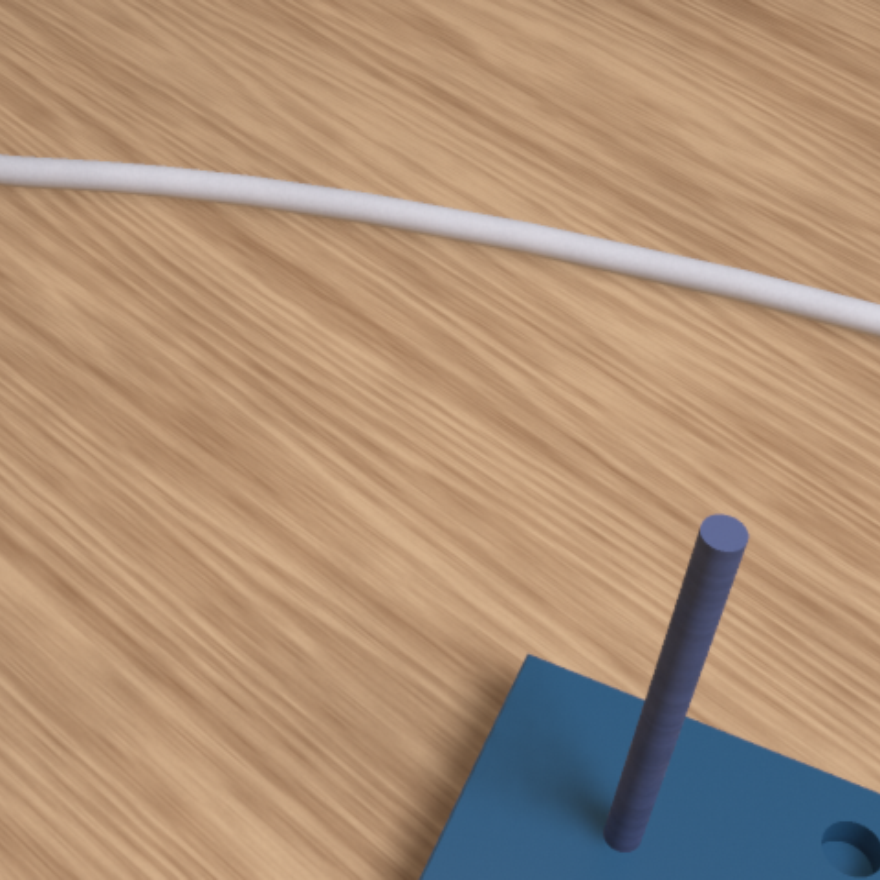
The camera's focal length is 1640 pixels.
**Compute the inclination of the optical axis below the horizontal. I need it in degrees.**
47

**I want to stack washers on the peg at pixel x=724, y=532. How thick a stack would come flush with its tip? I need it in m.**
0.069

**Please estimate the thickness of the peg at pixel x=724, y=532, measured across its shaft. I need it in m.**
0.006

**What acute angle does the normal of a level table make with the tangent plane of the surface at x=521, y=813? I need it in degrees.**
90

